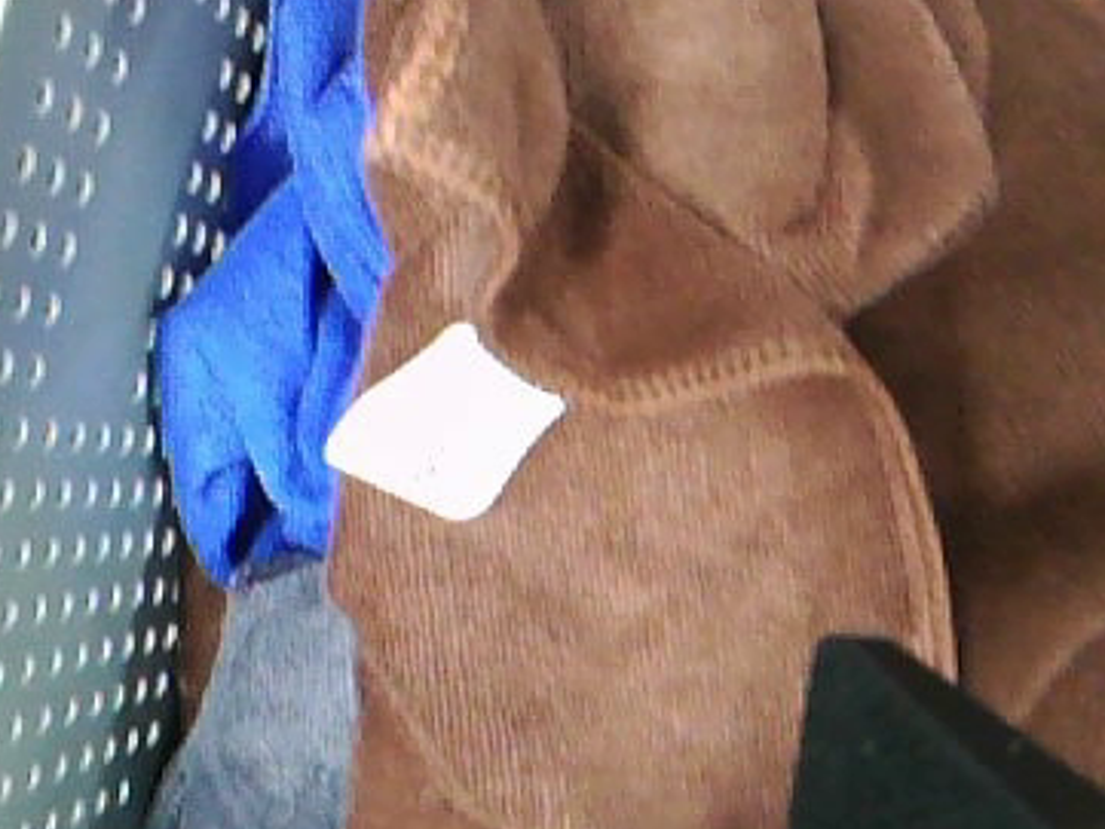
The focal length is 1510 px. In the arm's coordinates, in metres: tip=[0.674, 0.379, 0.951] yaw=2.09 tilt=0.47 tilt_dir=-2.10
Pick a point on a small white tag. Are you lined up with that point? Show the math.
Small white tag: pixel (448, 423)
Spot straight below the gripper: (534, 589)
Offset right in the image ~ -0.012 m
Offset up in the image ~ 0.026 m
Image right, in the arm's axes = (cos(yaw), sin(yaw)) = (cos(2.09), sin(2.09)) = (-0.496, 0.868)
Image up, in the arm's axes = (-sin(yaw), cos(yaw)) = (-0.868, -0.496)
Move = offset right * image right + offset up * image up = -0.012 * (-0.496, 0.868) + 0.026 * (-0.868, -0.496) = (-0.017, -0.023) m
Target = tip + move = (0.674, 0.379) + (-0.017, -0.023) = (0.657, 0.356) m
Length of the move = sqrt((-0.017)**2 + (-0.023)**2) = 0.029 m
Lined up (within 0.02 m)? 0.029 >= 0.02, so no
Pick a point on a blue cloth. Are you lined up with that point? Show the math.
Blue cloth: pixel (264, 344)
Spot straight below the gripper: (534, 589)
Offset right in the image ~ -0.053 m
Offset up in the image ~ 0.040 m
Image right, in the arm's axes = (cos(yaw), sin(yaw)) = (cos(2.09), sin(2.09)) = (-0.496, 0.868)
Image up, in the arm's axes = (-sin(yaw), cos(yaw)) = (-0.868, -0.496)
Move = offset right * image right + offset up * image up = -0.053 * (-0.496, 0.868) + 0.040 * (-0.868, -0.496) = (-0.008, -0.066) m
Target = tip + move = (0.674, 0.379) + (-0.008, -0.066) = (0.666, 0.313) m
Length of the move = sqrt((-0.008)**2 + (-0.066)**2) = 0.066 m
Lined up (within 0.02 m)? 0.066 >= 0.02, so no
